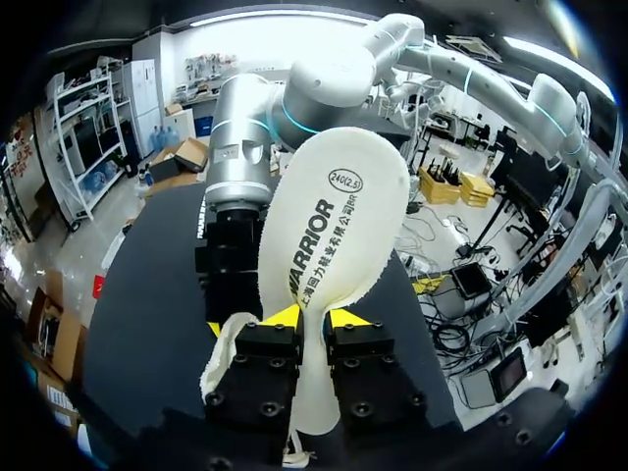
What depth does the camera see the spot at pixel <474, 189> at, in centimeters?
196.6 cm
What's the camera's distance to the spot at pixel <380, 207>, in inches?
3.7 in
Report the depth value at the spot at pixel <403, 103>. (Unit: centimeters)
154.6 cm
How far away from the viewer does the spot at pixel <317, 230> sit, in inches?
3.9 in
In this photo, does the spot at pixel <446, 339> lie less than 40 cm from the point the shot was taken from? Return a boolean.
False
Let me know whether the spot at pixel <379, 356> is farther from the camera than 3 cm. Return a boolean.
True
